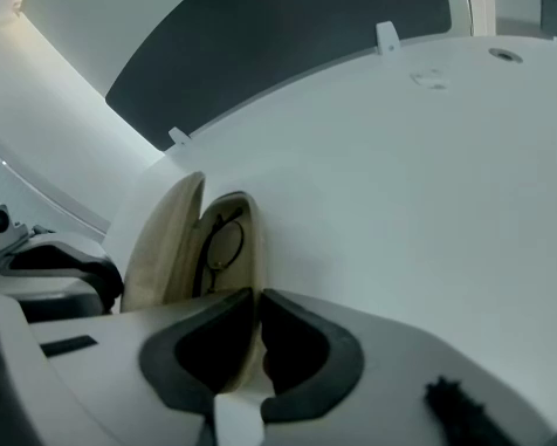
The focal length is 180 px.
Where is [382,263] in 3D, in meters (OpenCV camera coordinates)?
(0.076, 0.031, 0.122)

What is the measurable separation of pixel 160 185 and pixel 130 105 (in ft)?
0.78

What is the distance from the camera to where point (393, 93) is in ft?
0.59

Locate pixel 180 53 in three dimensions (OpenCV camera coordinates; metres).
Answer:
(-0.188, -0.335, 0.222)

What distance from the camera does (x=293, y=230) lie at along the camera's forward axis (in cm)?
16.7

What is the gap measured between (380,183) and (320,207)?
2.35 inches

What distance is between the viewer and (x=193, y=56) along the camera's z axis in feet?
0.77

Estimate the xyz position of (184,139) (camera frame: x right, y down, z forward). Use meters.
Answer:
(-0.258, -0.226, 0.409)

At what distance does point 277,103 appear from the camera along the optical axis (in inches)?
11.42

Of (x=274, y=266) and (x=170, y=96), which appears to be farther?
(x=170, y=96)

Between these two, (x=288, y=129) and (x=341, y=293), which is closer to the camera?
(x=341, y=293)

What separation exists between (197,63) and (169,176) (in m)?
0.26

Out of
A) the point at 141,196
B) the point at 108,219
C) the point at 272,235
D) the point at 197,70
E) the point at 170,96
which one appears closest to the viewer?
the point at 272,235

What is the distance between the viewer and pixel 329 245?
146 millimetres

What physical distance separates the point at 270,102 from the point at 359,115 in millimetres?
196

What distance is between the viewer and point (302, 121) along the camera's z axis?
0.763ft

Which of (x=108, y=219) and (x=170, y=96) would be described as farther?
(x=108, y=219)

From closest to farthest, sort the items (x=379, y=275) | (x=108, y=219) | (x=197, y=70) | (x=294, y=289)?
1. (x=379, y=275)
2. (x=294, y=289)
3. (x=197, y=70)
4. (x=108, y=219)

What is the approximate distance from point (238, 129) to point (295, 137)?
0.15 metres

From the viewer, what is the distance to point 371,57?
0.23 metres

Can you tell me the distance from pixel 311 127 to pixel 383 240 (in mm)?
173

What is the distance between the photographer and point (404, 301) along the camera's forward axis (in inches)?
4.07

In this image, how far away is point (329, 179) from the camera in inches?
6.77
